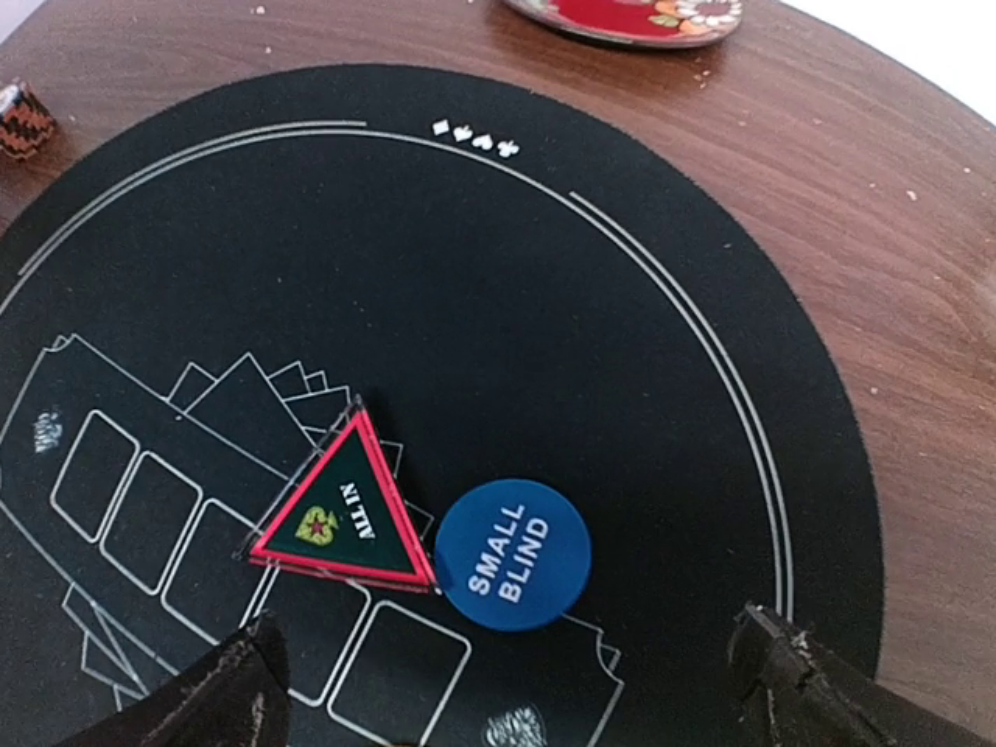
The blue disc at [514, 543] measures 49 mm across.
The red-edged triangle marker at [344, 528] has a depth from the camera of 158 mm.
